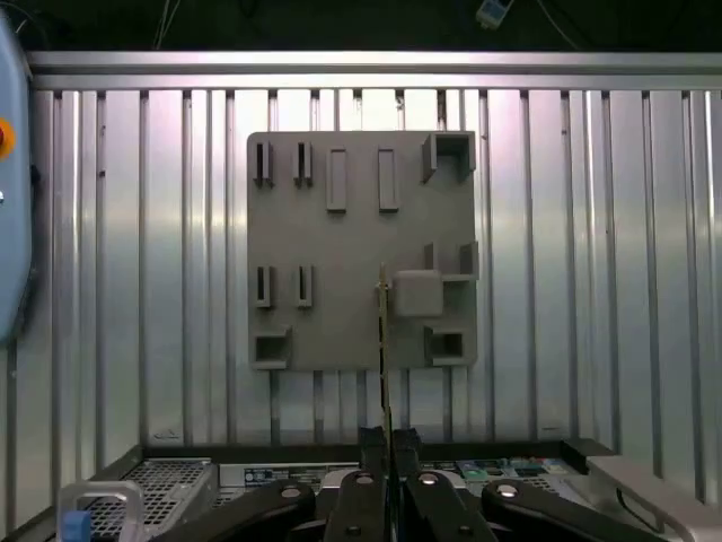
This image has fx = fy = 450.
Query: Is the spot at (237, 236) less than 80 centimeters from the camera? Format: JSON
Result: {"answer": true}
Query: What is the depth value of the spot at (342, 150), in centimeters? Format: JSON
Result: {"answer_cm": 39.9}
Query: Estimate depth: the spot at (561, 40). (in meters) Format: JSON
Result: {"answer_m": 1.289}
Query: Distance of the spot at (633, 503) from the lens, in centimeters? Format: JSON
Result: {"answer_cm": 31.4}
